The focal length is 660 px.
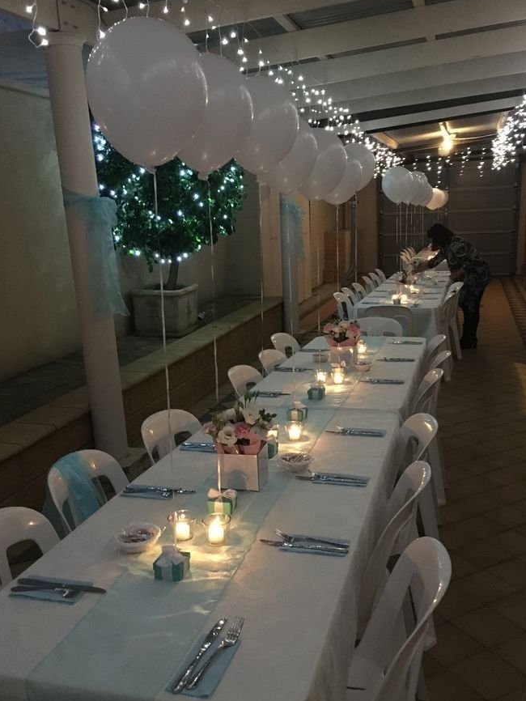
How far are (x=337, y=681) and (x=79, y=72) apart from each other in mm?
3623

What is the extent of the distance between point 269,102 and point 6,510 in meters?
2.05

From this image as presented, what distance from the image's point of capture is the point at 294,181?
377 centimetres

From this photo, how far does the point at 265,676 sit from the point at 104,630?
444mm

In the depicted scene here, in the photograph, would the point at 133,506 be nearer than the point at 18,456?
Yes

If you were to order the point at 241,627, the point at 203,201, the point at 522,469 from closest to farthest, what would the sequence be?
the point at 241,627, the point at 522,469, the point at 203,201

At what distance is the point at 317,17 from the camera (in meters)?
5.23

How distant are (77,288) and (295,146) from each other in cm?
167

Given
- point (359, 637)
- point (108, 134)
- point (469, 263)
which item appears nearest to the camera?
point (108, 134)

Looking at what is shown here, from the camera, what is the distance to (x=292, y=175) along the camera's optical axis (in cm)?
372

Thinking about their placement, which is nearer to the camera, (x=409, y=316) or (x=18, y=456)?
(x=18, y=456)

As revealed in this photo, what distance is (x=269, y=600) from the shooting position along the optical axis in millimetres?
1768

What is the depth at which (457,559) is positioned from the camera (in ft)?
11.1

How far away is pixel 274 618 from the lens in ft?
5.56

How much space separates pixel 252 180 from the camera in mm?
9202

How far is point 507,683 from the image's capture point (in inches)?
98.8

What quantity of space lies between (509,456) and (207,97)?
3460 millimetres

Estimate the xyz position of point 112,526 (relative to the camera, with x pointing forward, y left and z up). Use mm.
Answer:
(2227, 507, -592)

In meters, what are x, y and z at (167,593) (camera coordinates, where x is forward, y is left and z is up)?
(1.82, 0.26, -0.67)

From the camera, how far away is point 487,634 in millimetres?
2803

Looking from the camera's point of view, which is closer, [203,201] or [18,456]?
[18,456]

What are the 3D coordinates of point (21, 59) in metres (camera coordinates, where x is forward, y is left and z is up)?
(4.96, 1.80, 2.17)

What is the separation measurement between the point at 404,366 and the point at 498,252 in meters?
12.4
